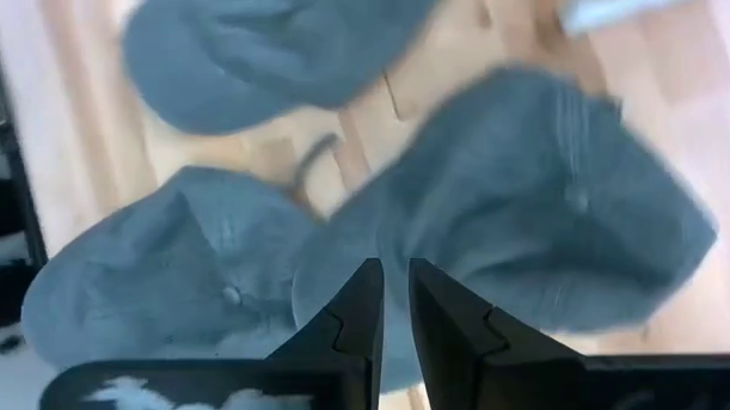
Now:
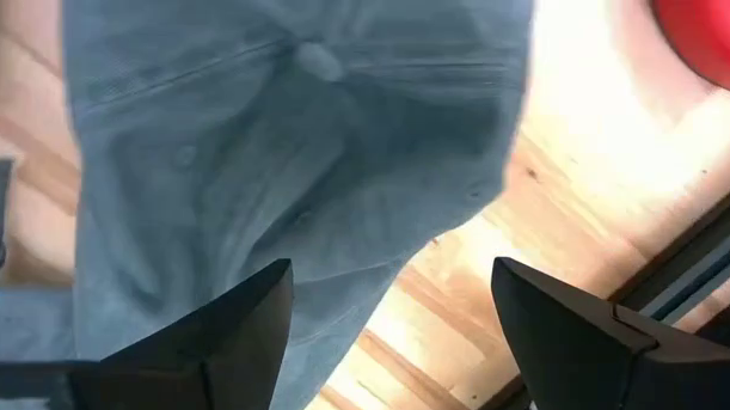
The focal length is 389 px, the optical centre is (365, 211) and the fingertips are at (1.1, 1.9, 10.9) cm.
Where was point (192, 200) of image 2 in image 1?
[451, 225]
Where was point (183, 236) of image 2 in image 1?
[439, 240]
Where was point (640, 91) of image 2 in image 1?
out of view
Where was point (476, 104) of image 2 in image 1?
[659, 268]
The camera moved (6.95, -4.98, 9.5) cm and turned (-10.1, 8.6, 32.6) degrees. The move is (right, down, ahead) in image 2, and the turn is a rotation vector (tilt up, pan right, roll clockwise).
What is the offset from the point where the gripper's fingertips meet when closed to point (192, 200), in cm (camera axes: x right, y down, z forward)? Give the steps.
Same point in image 1: (451, 225)
Lens distortion: small
Corrected for the turn = (451, 225) rotated by (10.1, -8.6, -32.6) degrees = (370, 127)
Disparity in x = 370 - 192 = 178 px
Pixels from centre = 370 - 365 = 5 px
Depth = (focal length * move right - pixels from centre * move ahead) / disparity = (389 * 6.95 - 5 * 9.5) / 178 = (2703.55 - 47.5) / 178 = 2656.05 / 178 = 14.9 cm
Right of the camera = (x - centre x) * depth / focal length = (192 - 365) * 14.9 / 389 = -6.6 cm
Down from the camera = (y - centre y) * depth / focal length = (200 - 211) * 14.9 / 389 = -0.4 cm
From the fingertips = (right, down, depth) - fingertips = (-6.6, -0.4, 14.9) - (1.1, 1.9, 10.9) = (-7.7, -2.3, 4.0) cm
Between the fingers? no
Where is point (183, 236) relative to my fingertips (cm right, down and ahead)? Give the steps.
Same point in image 1: (439, 240)
Lens distortion: small
Corrected for the turn = (439, 240) rotated by (10.1, -8.6, -32.6) degrees = (368, 147)
Disparity in x = 368 - 183 = 185 px
Pixels from centre = 368 - 365 = 3 px
Depth = (focal length * move right - pixels from centre * move ahead) / disparity = (389 * 6.95 - 3 * 9.5) / 185 = (2703.55 - 28.5) / 185 = 2675.05 / 185 = 14.5 cm
Right of the camera = (x - centre x) * depth / focal length = (183 - 365) * 14.5 / 389 = -6.8 cm
Down from the camera = (y - centre y) * depth / focal length = (236 - 211) * 14.5 / 389 = 0.9 cm
From the fingertips = (right, down, depth) - fingertips = (-6.8, 0.9, 14.5) - (1.1, 1.9, 10.9) = (-7.9, -1.0, 3.6) cm
Between the fingers? no
